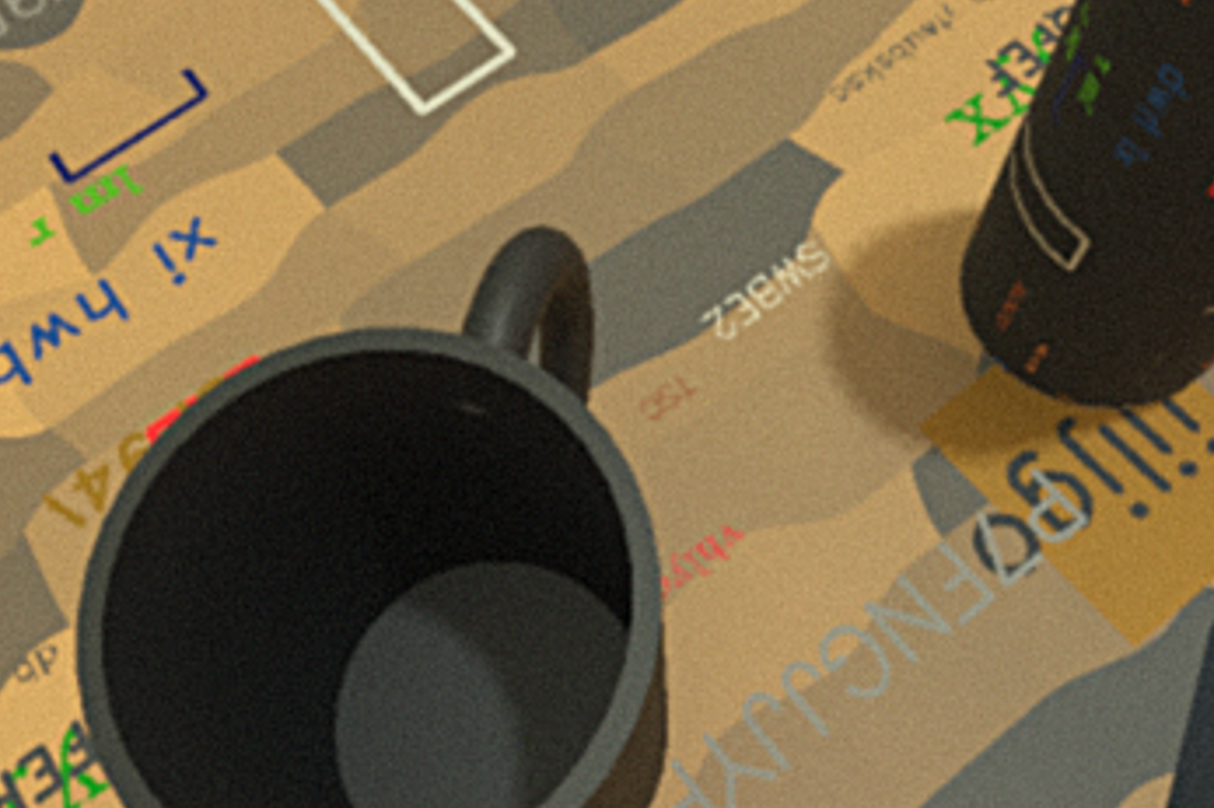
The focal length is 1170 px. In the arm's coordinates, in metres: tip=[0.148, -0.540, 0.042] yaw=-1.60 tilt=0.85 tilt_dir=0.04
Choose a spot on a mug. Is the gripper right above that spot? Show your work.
Mug: pixel (386, 617)
Going straight down, the gripper lands at: (596, 775)
Offset right in the picture ≈ -0.046 m
Offset up in the picture ≈ 0.040 m
Picture right, in the arm's axes = (cos(yaw), sin(yaw)) = (cos(-1.60), sin(-1.60)) = (-0.029, -1.000)
Picture up, in the arm's axes = (-sin(yaw), cos(yaw)) = (1.000, -0.029)
Move = offset right × picture right + offset up × picture up = -0.046 × (-0.029, -1.000) + 0.040 × (1.000, -0.029) = (0.041, 0.045) m
New position = tip + move = (0.148, -0.540) + (0.041, 0.045) = (0.189, -0.495) m
Distance to move = √(0.041² + 0.045²) = 0.061 m
Lined up (within 0.02 m)? 0.061 ≥ 0.02, so no
